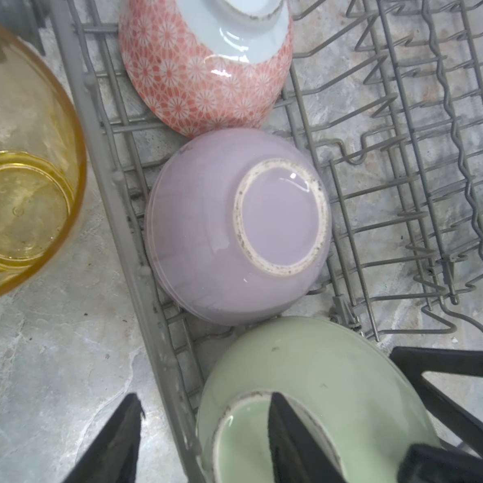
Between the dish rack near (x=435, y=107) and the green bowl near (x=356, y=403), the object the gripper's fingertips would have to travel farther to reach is the dish rack.
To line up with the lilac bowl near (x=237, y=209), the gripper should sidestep right.
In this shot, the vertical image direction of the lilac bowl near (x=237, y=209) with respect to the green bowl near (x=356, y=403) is up.
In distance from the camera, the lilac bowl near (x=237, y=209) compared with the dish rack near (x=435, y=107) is closer.
